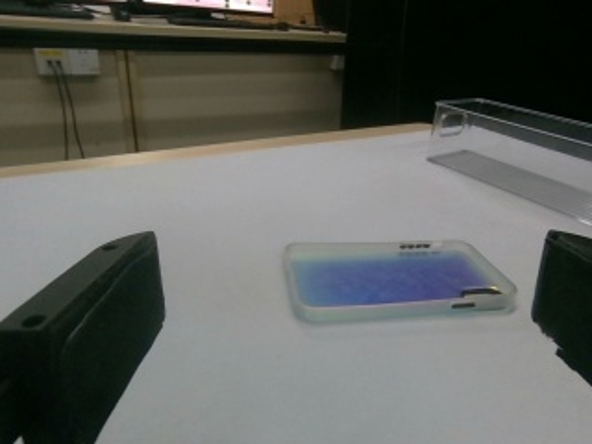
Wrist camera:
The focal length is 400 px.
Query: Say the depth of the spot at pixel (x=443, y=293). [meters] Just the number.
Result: 0.265
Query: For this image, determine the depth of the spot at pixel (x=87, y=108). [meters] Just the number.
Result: 1.338
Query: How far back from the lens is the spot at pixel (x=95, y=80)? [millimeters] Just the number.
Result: 1318
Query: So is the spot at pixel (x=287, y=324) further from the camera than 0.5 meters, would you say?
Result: No.
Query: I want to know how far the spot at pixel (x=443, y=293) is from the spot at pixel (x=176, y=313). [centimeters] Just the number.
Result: 17.0
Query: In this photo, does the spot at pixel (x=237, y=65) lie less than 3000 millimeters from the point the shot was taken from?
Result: Yes.
